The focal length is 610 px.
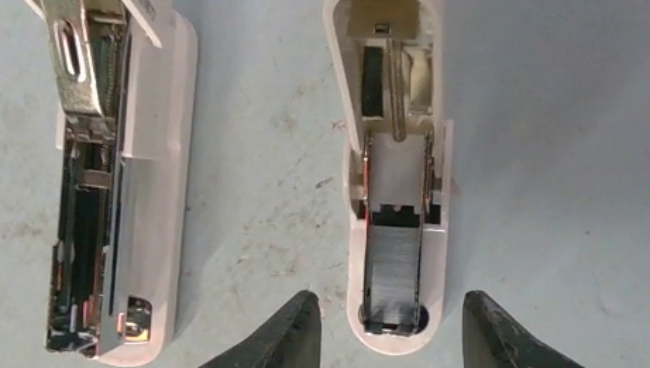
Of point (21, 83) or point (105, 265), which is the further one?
point (21, 83)

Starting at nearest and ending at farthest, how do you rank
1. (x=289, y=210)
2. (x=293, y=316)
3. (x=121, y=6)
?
(x=293, y=316) → (x=121, y=6) → (x=289, y=210)

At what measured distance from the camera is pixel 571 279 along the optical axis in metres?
0.16

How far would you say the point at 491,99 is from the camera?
16.9 cm

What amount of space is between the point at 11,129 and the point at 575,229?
0.567 feet

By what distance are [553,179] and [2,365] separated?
0.598ft

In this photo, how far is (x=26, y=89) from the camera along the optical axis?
7.82 inches

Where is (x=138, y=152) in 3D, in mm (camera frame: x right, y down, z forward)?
(-48, -8, 165)

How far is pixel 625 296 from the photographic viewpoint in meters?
0.16

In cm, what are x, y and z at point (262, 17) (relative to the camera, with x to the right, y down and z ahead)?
(-1.7, -4.8, 18.2)

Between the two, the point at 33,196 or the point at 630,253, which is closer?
the point at 630,253

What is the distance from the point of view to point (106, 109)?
0.16 metres

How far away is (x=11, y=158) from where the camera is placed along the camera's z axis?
0.20 m

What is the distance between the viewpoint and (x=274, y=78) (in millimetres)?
182

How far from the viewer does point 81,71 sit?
15.4 cm

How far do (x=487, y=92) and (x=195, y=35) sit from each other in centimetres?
8.5

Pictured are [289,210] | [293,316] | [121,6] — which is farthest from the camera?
[289,210]

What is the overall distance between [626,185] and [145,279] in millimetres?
138

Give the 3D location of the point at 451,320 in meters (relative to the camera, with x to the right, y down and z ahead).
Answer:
(0.037, 0.040, 0.172)

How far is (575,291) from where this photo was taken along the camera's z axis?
0.538 feet

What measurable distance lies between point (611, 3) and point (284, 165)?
0.334 ft

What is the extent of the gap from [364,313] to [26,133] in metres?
0.12
